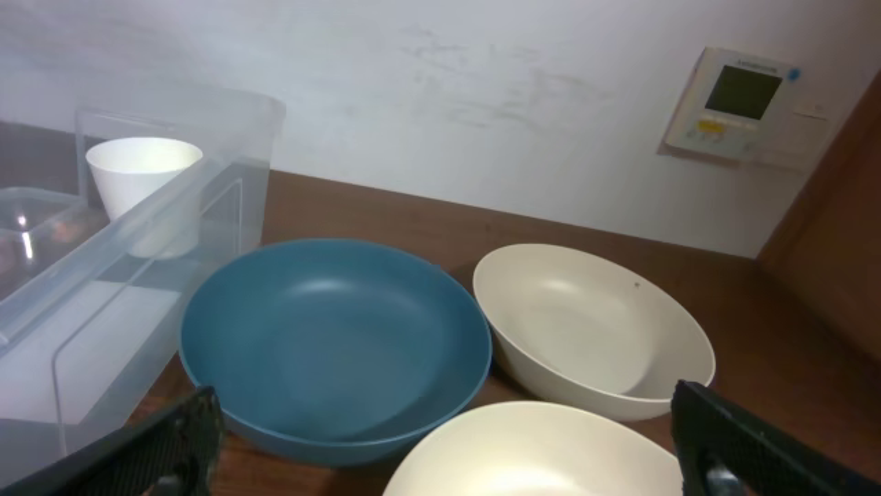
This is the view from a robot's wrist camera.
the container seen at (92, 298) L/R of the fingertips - left
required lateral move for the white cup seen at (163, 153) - left
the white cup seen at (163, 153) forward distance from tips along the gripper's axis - 0.295 meters
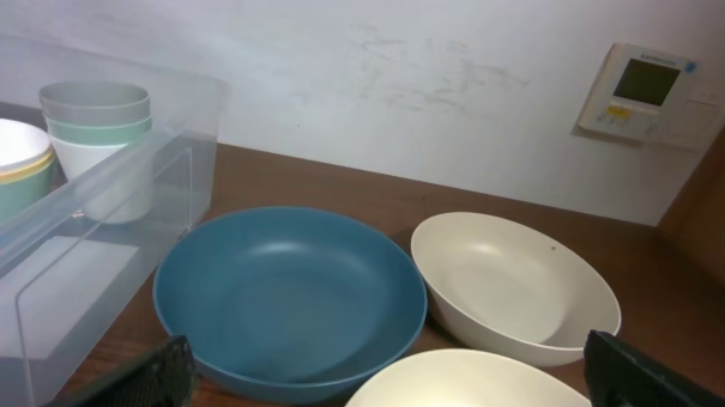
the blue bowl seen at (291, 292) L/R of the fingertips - left
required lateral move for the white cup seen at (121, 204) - left
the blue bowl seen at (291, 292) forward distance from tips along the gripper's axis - 0.212 meters
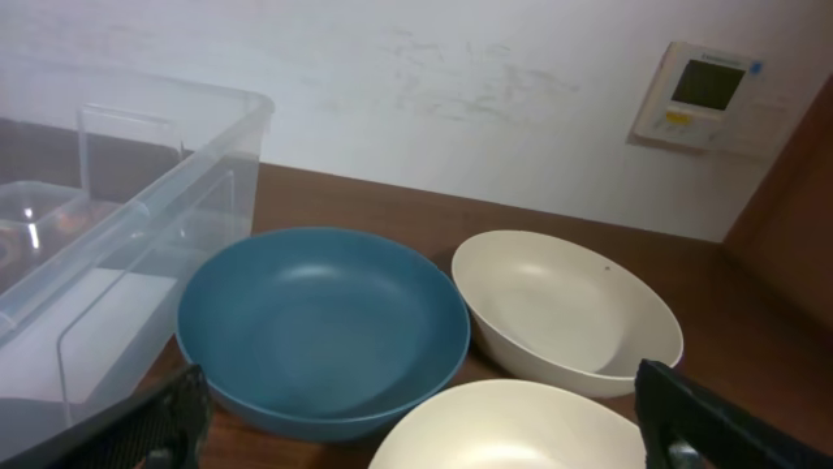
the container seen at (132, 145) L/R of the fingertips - left
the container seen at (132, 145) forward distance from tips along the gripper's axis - 0.334 meters
